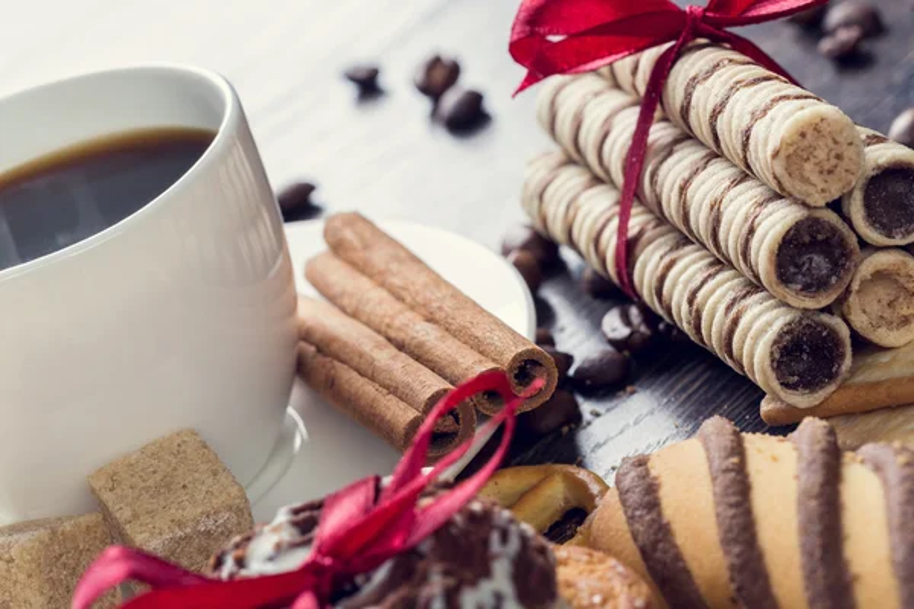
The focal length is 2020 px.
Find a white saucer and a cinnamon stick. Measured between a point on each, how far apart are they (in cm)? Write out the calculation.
White saucer: pixel (329, 431), depth ≈ 48.7 cm
Cinnamon stick: pixel (437, 302), depth ≈ 49.6 cm
Offset in the image plane ≈ 4.1 cm
Depth offset = 49.6 − 48.7 = 0.9 cm
Straight-line distance = √(offset in the image plane² + depth offset²) = √(4.1² + 0.9²) = 4.2 cm
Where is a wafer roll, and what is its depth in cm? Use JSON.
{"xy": [693, 286], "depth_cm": 47.3}
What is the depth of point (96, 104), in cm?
49.1
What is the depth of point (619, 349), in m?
0.51
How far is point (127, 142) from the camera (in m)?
0.49
